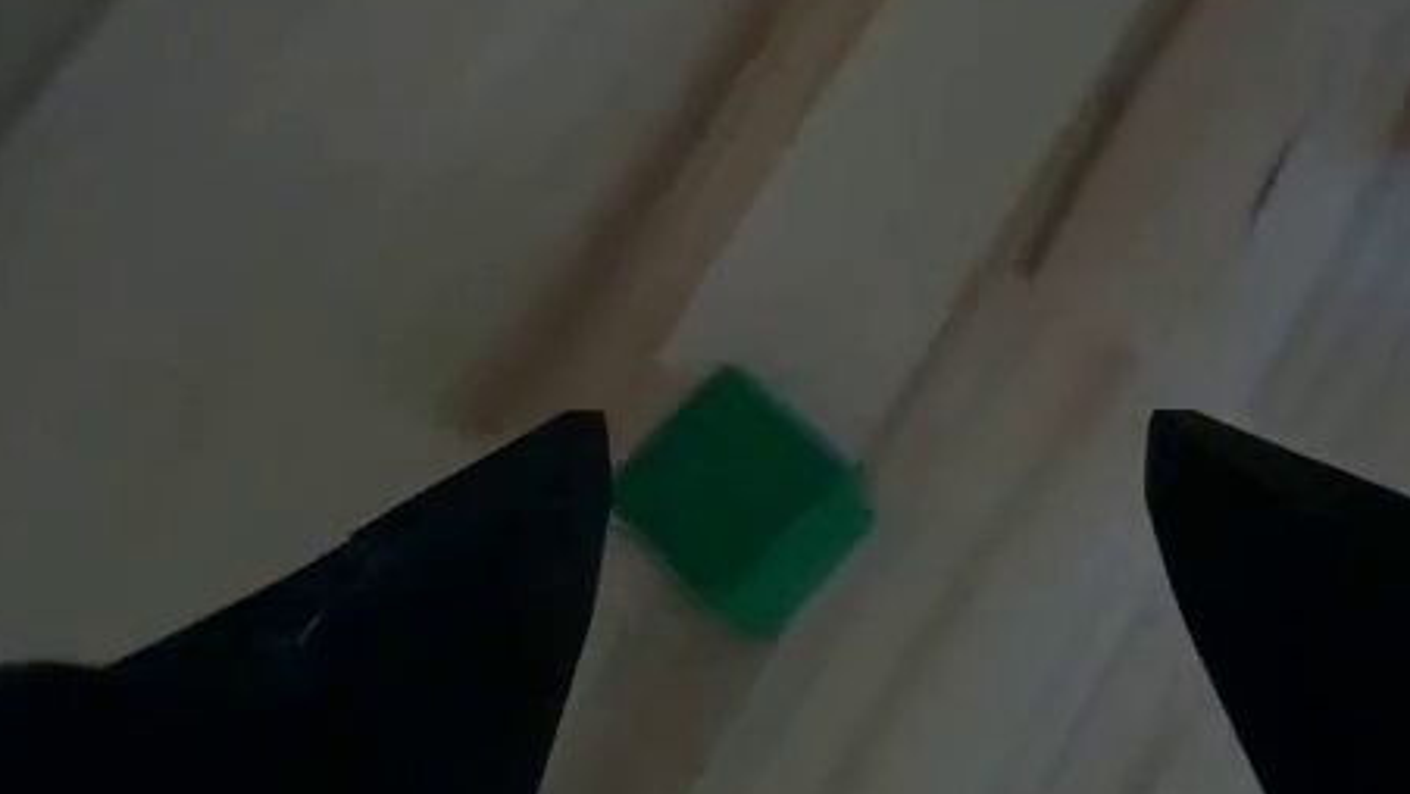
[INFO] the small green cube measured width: 39 mm
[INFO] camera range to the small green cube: 169 mm
